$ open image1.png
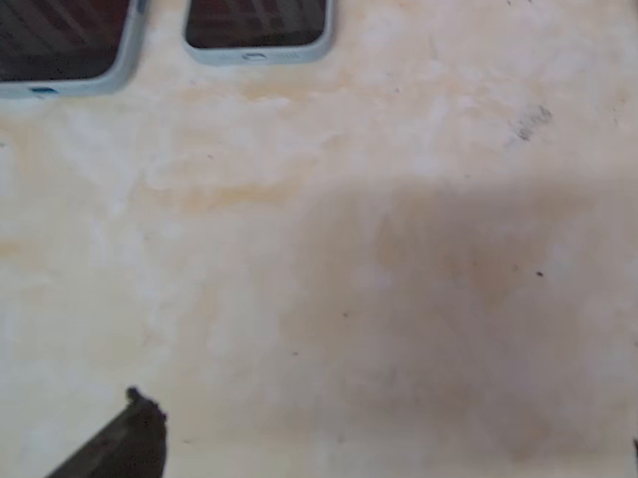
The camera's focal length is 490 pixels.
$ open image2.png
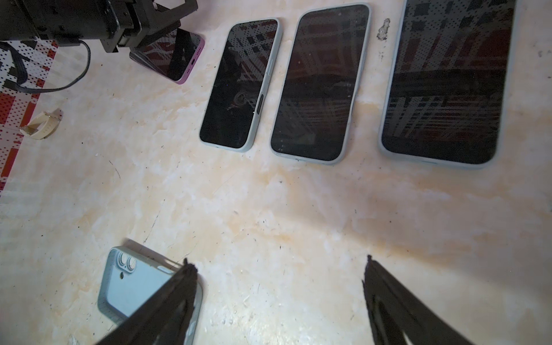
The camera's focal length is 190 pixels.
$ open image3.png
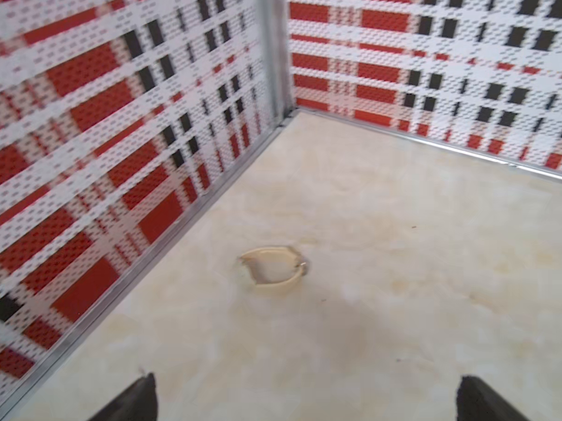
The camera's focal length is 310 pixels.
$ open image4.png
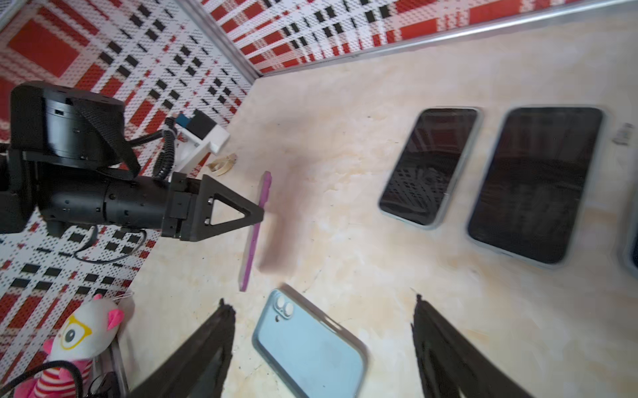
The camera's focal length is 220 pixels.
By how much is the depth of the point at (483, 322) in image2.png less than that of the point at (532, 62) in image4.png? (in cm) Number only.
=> 13.9
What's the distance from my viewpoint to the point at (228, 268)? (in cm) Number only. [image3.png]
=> 34.5
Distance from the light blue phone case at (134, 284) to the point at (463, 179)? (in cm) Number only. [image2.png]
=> 34.7
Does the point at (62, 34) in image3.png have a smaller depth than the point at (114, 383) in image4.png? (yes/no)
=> Yes
